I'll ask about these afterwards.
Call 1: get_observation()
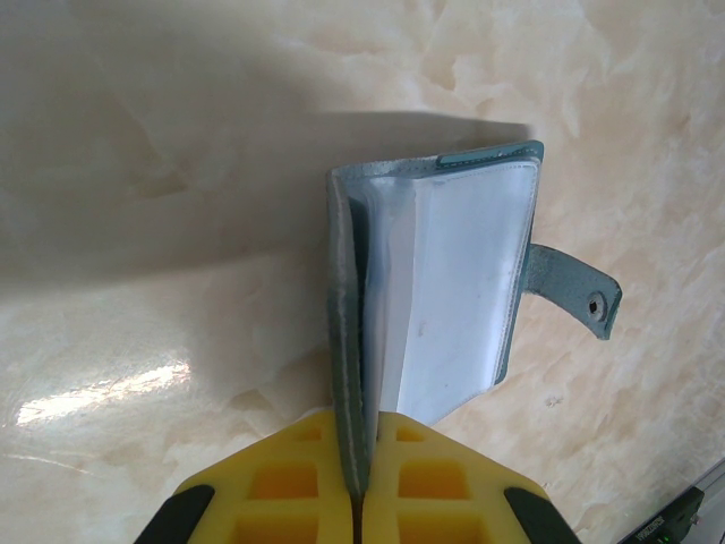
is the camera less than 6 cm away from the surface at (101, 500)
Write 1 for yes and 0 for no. 0
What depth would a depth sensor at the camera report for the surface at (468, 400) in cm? 18 cm
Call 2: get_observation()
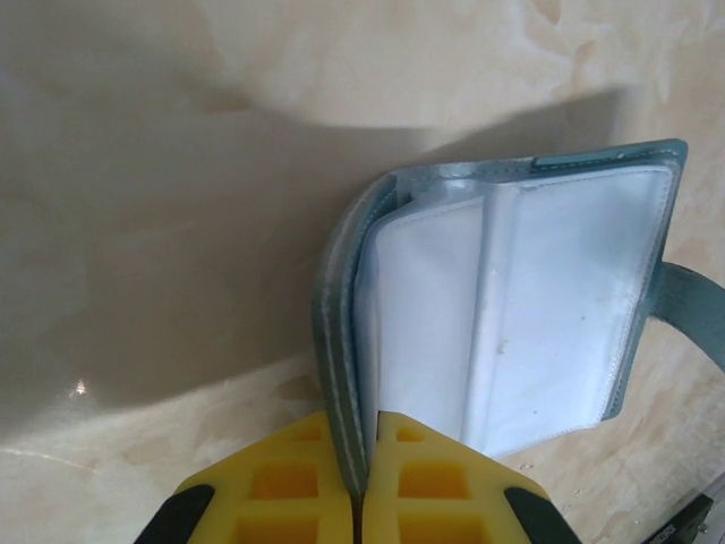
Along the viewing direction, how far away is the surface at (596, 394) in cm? 15 cm
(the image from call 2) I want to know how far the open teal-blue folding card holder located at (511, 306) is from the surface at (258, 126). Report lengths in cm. 8 cm
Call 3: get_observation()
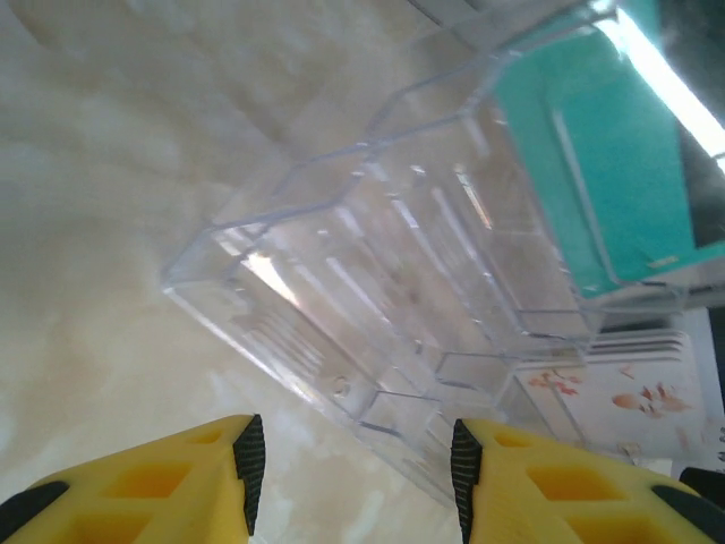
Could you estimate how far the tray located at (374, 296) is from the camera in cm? 18 cm
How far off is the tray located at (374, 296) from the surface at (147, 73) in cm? 11 cm
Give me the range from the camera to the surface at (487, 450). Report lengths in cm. 7 cm
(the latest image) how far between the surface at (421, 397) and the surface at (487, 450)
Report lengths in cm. 14 cm
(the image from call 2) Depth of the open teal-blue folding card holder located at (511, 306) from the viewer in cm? 12 cm
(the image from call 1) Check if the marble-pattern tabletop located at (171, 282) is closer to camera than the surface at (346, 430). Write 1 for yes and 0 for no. 0
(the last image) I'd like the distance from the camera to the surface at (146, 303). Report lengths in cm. 12 cm
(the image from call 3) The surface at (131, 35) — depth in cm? 11 cm
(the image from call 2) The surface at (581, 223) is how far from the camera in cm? 12 cm
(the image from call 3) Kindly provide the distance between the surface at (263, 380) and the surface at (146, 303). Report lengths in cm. 5 cm
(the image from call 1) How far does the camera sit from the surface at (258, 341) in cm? 13 cm
